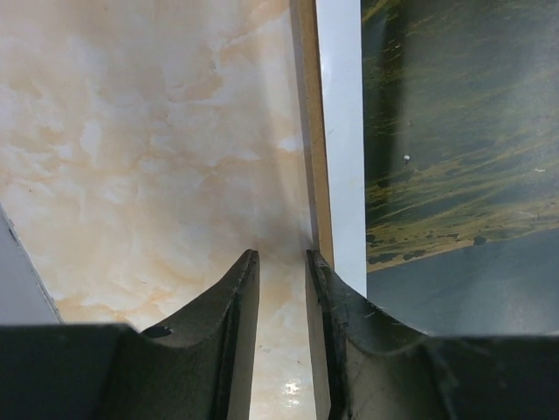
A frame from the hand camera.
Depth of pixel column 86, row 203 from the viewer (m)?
0.156 m
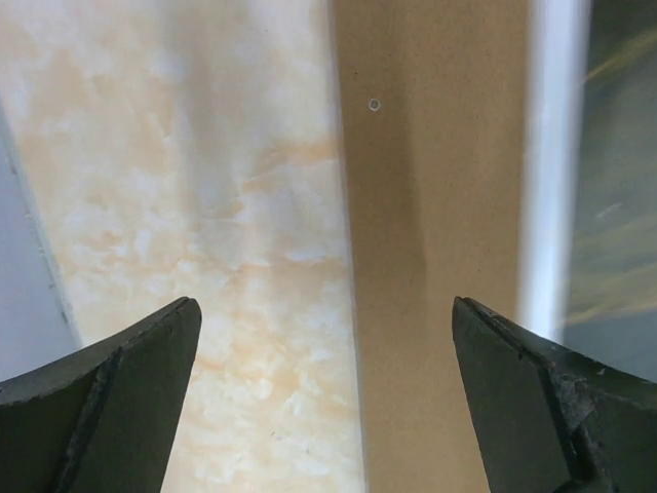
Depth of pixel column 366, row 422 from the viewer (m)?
0.211 m
